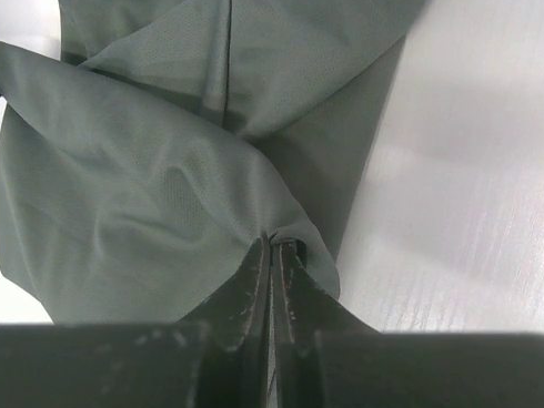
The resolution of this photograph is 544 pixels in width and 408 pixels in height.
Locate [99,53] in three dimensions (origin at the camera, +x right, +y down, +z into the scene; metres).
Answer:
(-0.087, -0.076, 0.218)

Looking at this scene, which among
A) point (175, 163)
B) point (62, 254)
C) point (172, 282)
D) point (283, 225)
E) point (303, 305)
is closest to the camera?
point (303, 305)

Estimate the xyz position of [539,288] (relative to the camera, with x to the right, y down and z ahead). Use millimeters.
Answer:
(94, 30, 151)

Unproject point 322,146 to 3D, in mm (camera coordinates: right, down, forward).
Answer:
(20, -23, 175)

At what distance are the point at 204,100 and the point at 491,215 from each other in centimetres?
12.6

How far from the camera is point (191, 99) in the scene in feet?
0.654

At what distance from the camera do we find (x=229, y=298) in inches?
3.67

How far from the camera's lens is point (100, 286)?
215 millimetres

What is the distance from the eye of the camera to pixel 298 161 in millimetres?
181

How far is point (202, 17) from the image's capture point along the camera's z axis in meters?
0.186

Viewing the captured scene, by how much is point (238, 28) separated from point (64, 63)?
0.103m

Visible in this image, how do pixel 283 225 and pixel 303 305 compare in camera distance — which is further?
pixel 283 225

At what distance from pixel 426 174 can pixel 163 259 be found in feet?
0.394

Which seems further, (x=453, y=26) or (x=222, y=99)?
(x=222, y=99)

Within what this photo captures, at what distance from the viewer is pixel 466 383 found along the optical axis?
3.1 cm

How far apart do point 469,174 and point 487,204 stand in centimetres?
1.3

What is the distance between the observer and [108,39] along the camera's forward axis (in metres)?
0.223

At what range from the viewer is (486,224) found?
157mm

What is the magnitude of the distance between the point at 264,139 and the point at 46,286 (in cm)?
14.6

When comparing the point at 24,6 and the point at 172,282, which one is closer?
the point at 172,282

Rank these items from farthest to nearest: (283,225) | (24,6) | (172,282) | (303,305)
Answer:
1. (24,6)
2. (172,282)
3. (283,225)
4. (303,305)

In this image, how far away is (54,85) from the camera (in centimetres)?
21.1

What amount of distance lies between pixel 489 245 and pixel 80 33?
222 mm
